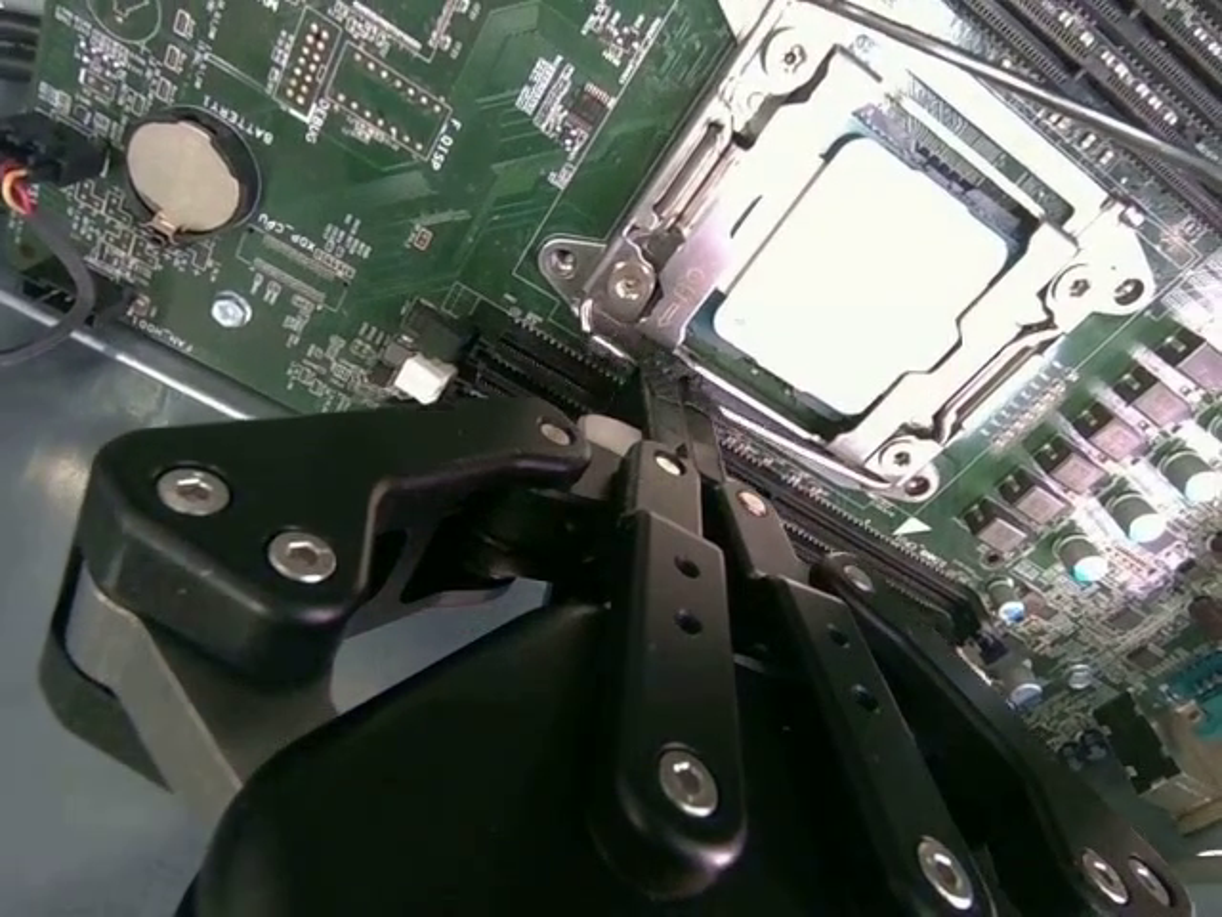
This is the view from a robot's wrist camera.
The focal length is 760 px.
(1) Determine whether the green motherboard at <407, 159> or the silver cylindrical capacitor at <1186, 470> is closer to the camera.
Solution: The green motherboard.
